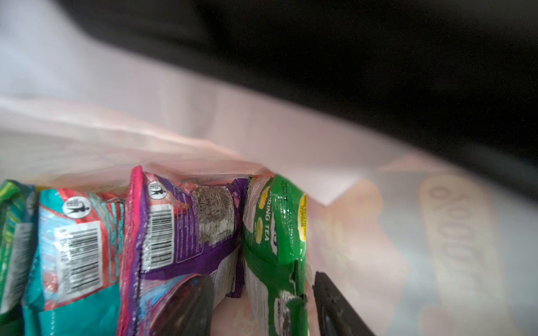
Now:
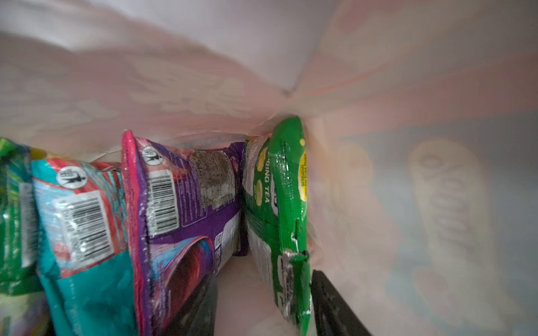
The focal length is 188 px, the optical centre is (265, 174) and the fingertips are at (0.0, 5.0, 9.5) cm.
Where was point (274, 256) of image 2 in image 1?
[271, 299]
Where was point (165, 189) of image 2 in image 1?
[164, 223]
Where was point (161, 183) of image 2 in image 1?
[161, 217]
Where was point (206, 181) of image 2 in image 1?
[206, 216]
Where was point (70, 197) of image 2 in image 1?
[71, 226]
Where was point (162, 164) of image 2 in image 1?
[165, 199]
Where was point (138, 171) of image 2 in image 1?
[141, 204]
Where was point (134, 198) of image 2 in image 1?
[133, 230]
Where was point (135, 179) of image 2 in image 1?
[137, 211]
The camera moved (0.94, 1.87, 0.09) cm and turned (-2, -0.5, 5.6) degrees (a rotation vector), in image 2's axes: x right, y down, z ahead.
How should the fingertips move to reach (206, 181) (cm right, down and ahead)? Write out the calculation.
Match in image 1: (206, 216)
Lens distortion: small, but non-square pixels can throw off triangulation
Depth by eye ~ 13.1 cm
Right of the camera = (x - centre x) * depth / focal length = (206 - 265) * 13.1 / 188 = -4.1 cm
Down from the camera = (y - centre y) * depth / focal length = (181 - 174) * 13.1 / 188 = 0.5 cm
From the fingertips = (right, down, depth) - fingertips = (-4.1, 0.5, 13.1) - (0.0, 5.0, 9.5) = (-4.1, -4.5, 3.6) cm
Between the fingers? no
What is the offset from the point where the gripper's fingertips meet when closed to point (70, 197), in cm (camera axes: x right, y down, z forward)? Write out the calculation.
Match in image 1: (71, 226)
Lens distortion: small
Corrected for the turn = (71, 226) rotated by (2, 0.5, -5.6) degrees = (82, 237)
Parallax in y = 237 - 197 = 40 px
Pixels from centre = 237 - 174 = 63 px
Depth = (focal length * move down - pixels from centre * move ahead) / parallax = (188 * 1.87 - 63 * 0.09) / 40 = (351.56 - 5.67) / 40 = 345.89 / 40 = 8.6 cm
Right of the camera = (x - centre x) * depth / focal length = (70 - 265) * 8.6 / 188 = -8.9 cm
Down from the camera = (y - centre y) * depth / focal length = (197 - 174) * 8.6 / 188 = 1.1 cm
From the fingertips = (right, down, depth) - fingertips = (-8.9, 1.1, 8.6) - (0.0, 5.0, 9.5) = (-8.9, -3.9, -0.9) cm
Between the fingers? no
